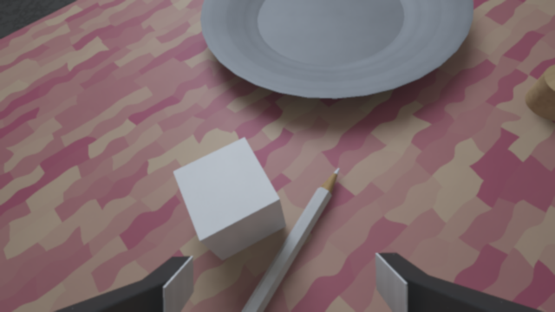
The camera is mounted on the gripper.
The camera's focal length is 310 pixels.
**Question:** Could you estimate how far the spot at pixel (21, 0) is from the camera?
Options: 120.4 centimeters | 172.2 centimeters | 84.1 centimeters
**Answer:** 172.2 centimeters

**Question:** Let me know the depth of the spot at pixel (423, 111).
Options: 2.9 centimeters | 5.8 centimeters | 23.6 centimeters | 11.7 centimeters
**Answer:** 23.6 centimeters

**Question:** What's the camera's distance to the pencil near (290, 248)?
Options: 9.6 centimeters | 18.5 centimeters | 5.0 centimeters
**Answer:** 18.5 centimeters

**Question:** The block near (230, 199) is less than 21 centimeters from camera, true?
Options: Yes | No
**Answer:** Yes

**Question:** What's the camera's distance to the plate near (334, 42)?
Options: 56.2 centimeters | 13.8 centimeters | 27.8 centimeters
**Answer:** 27.8 centimeters

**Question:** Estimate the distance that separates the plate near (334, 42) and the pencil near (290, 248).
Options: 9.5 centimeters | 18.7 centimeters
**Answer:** 18.7 centimeters

